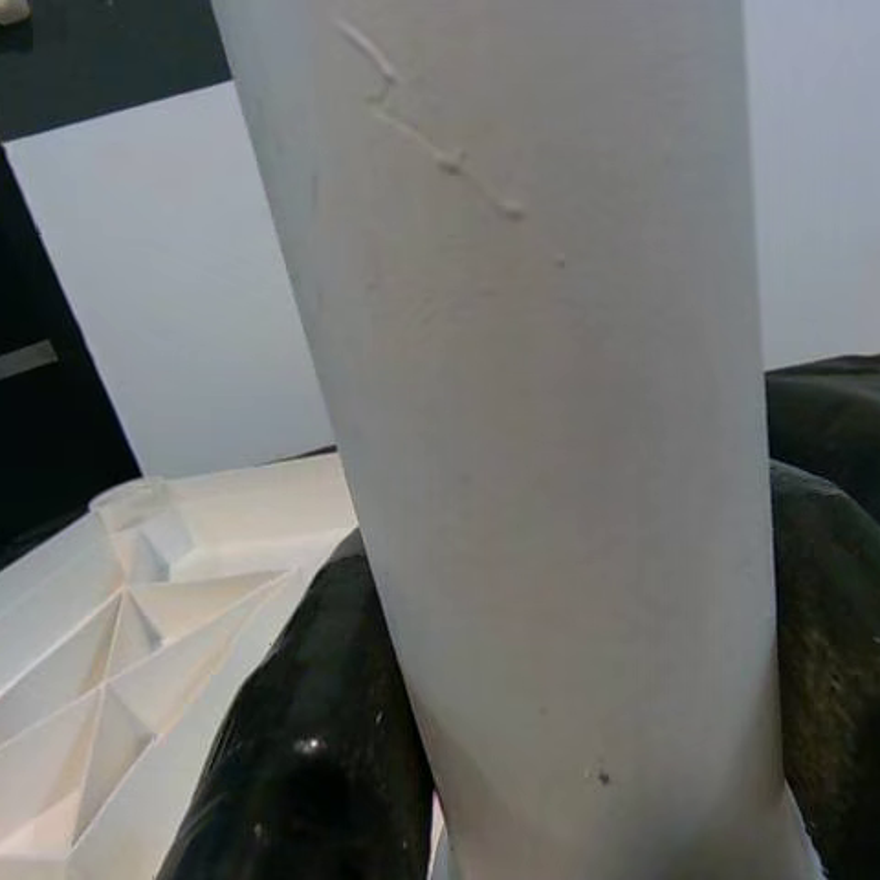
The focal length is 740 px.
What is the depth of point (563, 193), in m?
0.05
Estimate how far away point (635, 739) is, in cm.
6.1
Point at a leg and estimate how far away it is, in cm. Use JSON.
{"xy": [541, 420], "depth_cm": 5.5}
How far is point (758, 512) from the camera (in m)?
0.06
